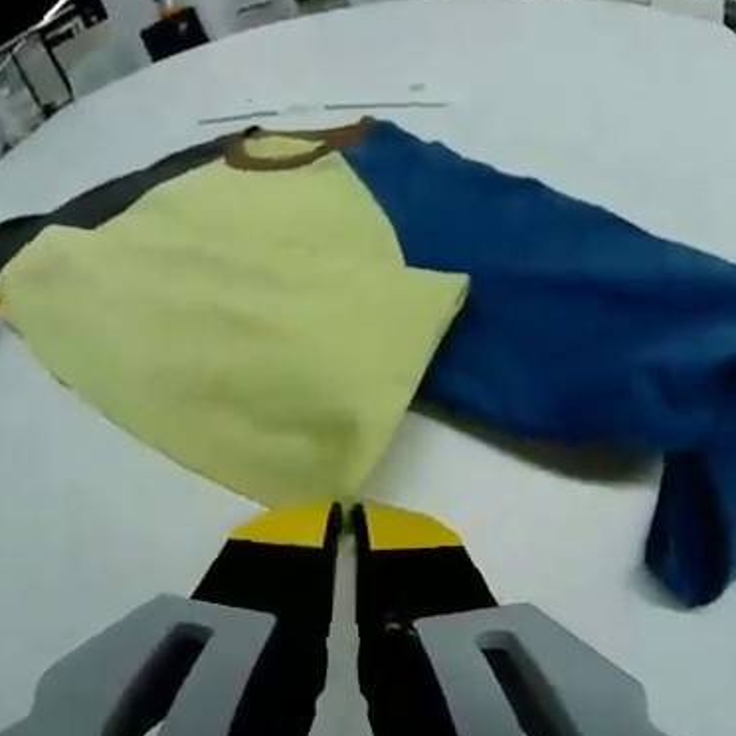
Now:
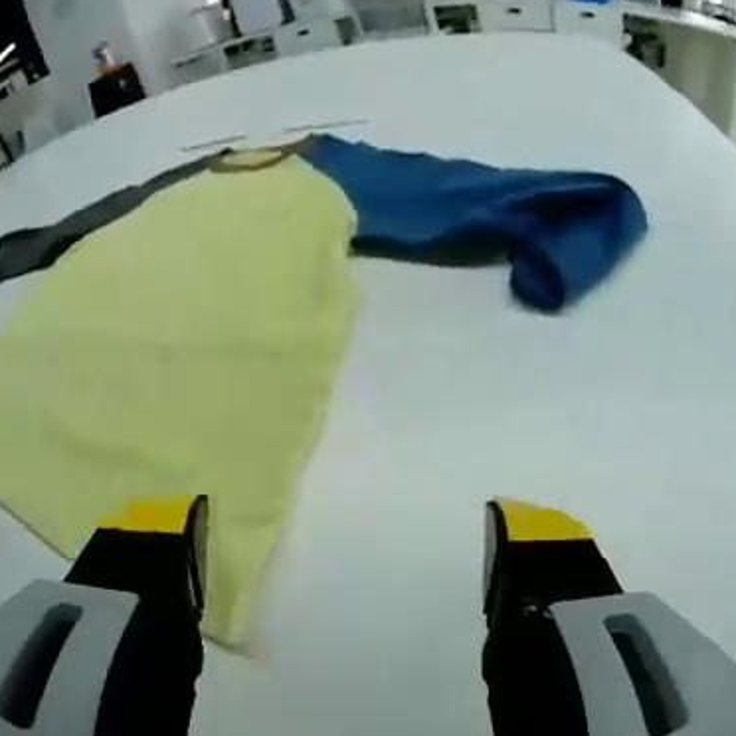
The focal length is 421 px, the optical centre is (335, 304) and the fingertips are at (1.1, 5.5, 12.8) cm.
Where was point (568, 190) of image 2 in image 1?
out of view
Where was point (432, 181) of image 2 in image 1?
[543, 243]
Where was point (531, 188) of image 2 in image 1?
[717, 331]
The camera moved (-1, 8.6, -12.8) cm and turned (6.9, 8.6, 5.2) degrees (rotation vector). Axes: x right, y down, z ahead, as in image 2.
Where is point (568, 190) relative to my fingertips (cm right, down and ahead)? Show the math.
Same point in image 1: out of view, so can't triangulate
Depth: about 24.5 cm
Right of the camera: about 15.7 cm
Down from the camera: about -7.6 cm
From the fingertips = (right, down, depth) - fingertips = (15.7, -7.6, 24.5) - (1.1, 5.5, 12.8) = (14.6, -13.1, 11.7) cm
Is that point where the fingertips would close? no
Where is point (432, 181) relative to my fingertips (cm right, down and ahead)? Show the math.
Same point in image 1: (543, 243)
Lens distortion: large, but it has little effect on this depth
Corrected for the turn = (543, 243) rotated by (-6.9, -8.6, -5.2) degrees = (464, 282)
Disparity in y = 282 - 181 = 101 px
Pixels from centre = 282 - 304 = -22 px
Depth = (focal length * move down - pixels from centre * move ahead) / disparity = (421 * 8.6 - (-22) * (-12.8)) / 101 = (3620.6 - 281.6) / 101 = 3339 / 101 = 33.1 cm
Right of the camera: about 8.0 cm
Down from the camera: about -10.2 cm
From the fingertips = (right, down, depth) - fingertips = (8.0, -10.2, 33.1) - (1.1, 5.5, 12.8) = (6.9, -15.7, 20.3) cm
Is that point where the fingertips would close? no
